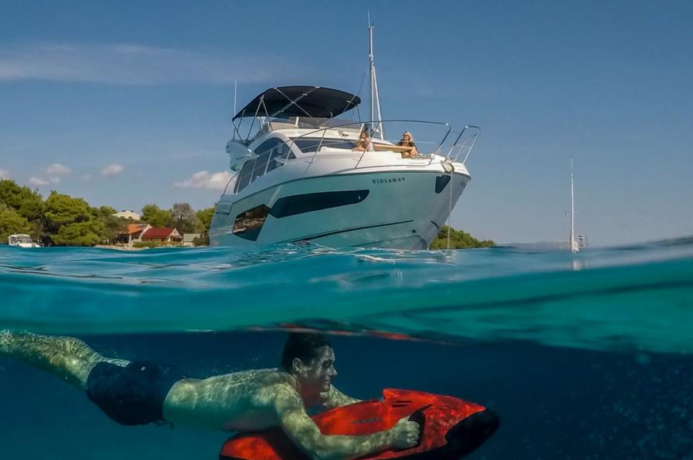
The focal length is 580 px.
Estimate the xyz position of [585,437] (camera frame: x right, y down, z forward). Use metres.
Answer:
(3.27, 2.84, 7.97)

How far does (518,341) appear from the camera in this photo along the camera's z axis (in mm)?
8830

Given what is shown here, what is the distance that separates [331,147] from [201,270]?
39.4ft

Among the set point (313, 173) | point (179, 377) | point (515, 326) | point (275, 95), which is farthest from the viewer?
point (275, 95)

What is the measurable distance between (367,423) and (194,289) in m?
3.11

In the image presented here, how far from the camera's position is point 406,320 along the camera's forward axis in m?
7.78

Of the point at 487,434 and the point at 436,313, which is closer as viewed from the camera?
the point at 487,434

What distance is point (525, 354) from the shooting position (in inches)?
364

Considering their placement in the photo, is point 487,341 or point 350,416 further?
point 487,341

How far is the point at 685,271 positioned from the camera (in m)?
6.01

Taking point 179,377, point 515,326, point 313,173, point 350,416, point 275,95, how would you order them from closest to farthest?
point 350,416 < point 179,377 < point 515,326 < point 313,173 < point 275,95

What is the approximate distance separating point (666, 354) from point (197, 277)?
689 cm

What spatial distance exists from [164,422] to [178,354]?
2508 millimetres

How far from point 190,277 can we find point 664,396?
23.2ft

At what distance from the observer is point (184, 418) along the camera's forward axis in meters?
6.51

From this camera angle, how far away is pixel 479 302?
284 inches

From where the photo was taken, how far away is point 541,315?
760 centimetres

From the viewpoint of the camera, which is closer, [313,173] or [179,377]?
[179,377]

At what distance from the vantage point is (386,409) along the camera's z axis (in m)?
5.44

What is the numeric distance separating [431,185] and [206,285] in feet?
39.3

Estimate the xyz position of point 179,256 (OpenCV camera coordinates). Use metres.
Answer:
(-2.91, 0.46, 10.22)

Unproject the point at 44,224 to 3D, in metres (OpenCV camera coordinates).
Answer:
(-26.00, -0.45, 50.57)

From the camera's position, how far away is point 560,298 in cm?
700
